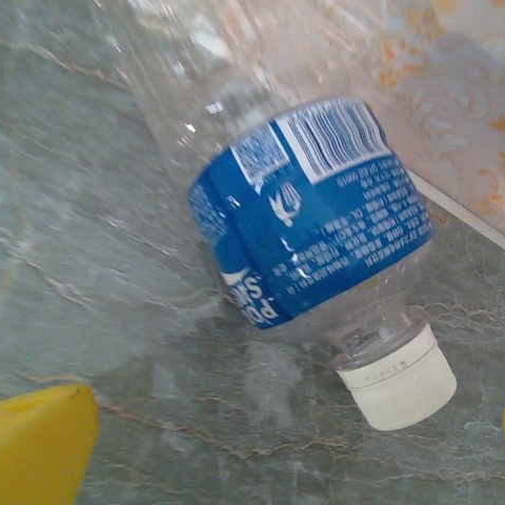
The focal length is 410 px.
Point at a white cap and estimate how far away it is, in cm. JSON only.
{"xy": [399, 389], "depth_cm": 11.1}
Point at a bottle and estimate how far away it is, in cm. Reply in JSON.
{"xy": [310, 215], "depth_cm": 9.9}
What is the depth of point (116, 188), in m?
0.152
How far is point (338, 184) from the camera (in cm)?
10.0
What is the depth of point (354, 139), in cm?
10.6
